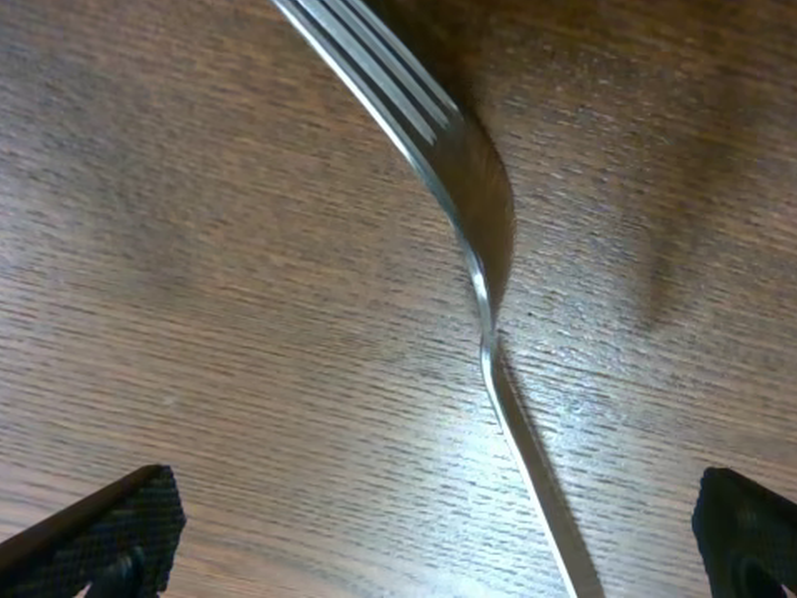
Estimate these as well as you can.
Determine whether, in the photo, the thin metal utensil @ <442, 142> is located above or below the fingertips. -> above
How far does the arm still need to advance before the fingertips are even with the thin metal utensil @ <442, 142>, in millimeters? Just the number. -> 22
